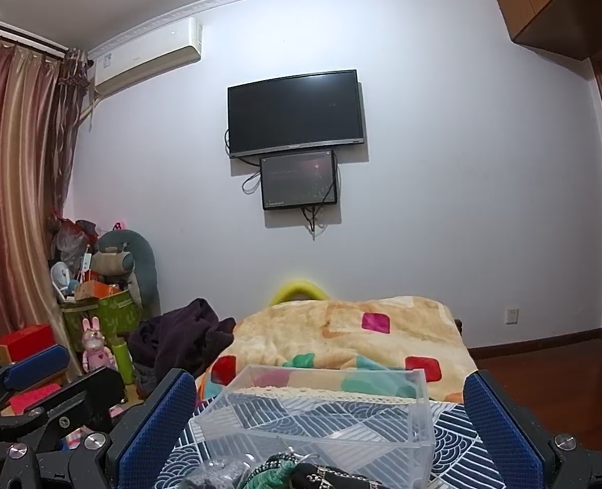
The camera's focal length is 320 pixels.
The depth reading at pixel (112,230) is six feet.
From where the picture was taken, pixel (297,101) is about five feet away.
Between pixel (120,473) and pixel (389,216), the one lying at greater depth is pixel (389,216).
